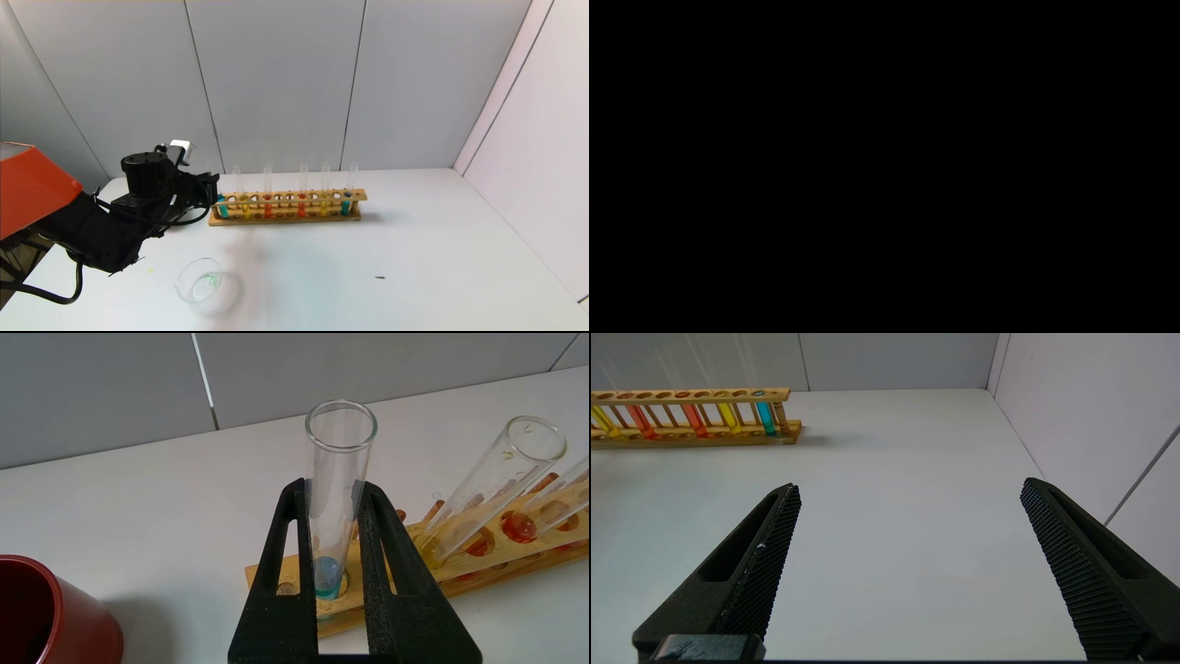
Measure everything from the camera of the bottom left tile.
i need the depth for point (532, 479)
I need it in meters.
0.105 m
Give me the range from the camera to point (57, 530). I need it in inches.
11.5 in
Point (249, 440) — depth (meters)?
0.344 m
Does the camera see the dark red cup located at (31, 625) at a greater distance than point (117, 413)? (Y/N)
N
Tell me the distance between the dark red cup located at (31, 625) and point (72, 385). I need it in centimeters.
18.0 cm
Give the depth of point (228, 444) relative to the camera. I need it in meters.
0.341 m
